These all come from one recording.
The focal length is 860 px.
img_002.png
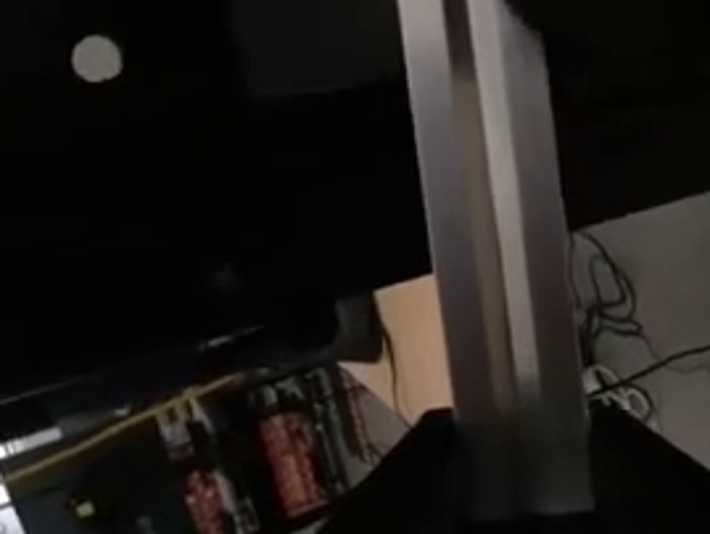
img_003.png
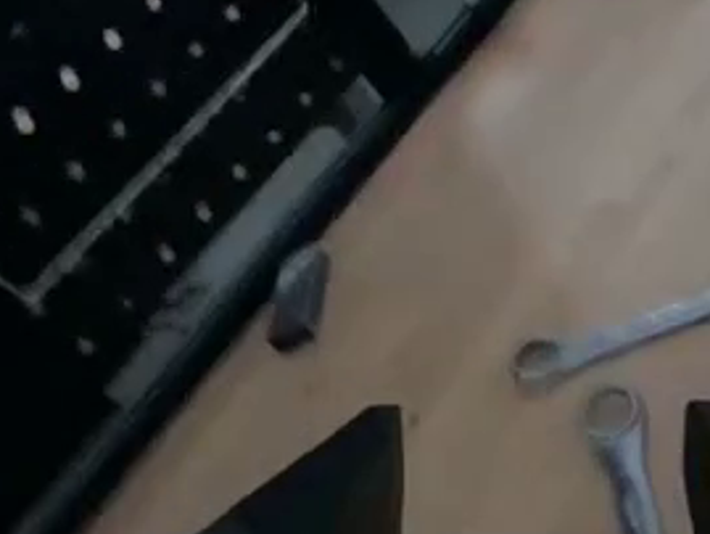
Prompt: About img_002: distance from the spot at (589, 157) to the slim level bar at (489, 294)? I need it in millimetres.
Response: Straight line: 91mm.

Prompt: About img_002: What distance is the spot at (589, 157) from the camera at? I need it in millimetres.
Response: 179mm or so.

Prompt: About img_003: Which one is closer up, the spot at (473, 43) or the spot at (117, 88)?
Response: That would be the spot at (117, 88).

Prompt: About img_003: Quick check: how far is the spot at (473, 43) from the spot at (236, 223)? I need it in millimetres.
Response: Close to 207mm.

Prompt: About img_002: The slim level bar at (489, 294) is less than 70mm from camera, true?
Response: No.

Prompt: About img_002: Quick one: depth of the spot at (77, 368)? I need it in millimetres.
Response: Roughly 161mm.

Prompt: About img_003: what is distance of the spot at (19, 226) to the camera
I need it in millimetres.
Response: The camera is 447mm from the spot at (19, 226).

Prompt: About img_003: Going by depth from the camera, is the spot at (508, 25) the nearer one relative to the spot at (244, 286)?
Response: No.

